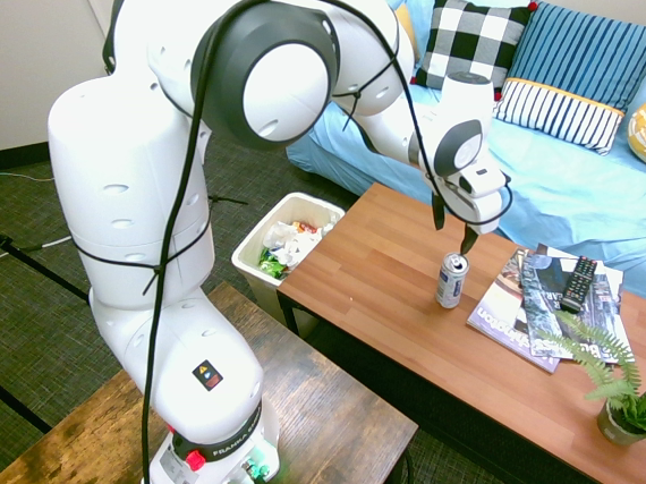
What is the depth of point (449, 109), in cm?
65.9
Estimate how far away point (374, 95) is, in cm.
46.6
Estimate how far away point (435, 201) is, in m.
0.906
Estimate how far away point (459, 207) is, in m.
0.816
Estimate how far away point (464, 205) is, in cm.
79.9
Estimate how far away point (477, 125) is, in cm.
67.0
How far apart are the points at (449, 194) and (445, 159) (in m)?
0.194
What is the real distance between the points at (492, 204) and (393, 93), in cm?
34.5
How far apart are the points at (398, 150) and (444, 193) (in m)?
0.197
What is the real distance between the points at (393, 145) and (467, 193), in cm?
16.1
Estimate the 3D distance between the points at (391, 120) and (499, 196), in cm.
22.6
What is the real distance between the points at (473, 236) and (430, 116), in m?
0.278
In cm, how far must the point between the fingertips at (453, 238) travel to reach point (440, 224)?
4.1
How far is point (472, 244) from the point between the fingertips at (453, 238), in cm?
5.8
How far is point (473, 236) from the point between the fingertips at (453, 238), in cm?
7.7
